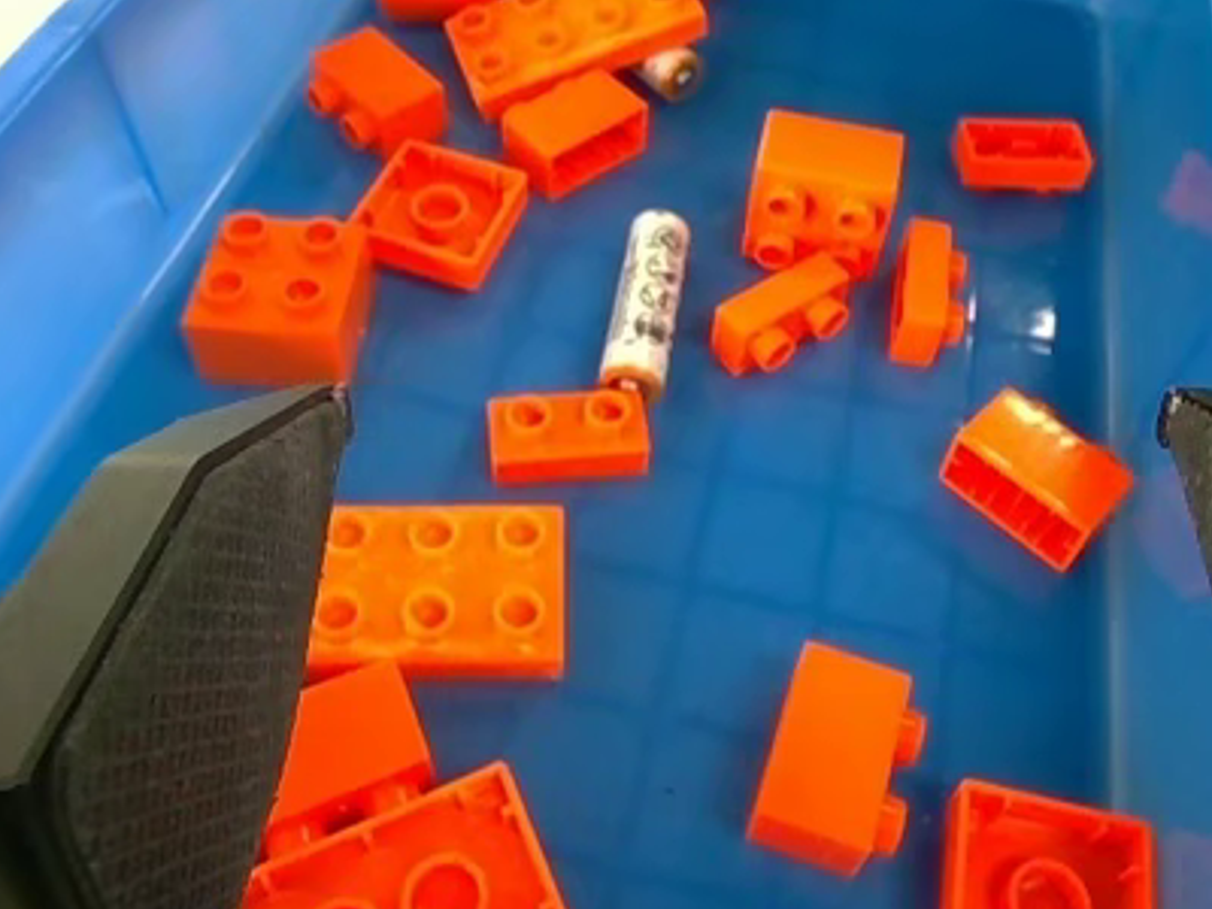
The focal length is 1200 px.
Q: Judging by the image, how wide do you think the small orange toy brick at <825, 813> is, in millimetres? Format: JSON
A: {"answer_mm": 18}
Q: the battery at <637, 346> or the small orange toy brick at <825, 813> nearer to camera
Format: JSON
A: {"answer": "small orange toy brick"}
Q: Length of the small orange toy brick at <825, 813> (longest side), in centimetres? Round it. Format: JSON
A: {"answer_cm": 3}
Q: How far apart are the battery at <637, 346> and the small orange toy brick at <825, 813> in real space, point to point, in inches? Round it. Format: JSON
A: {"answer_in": 4}
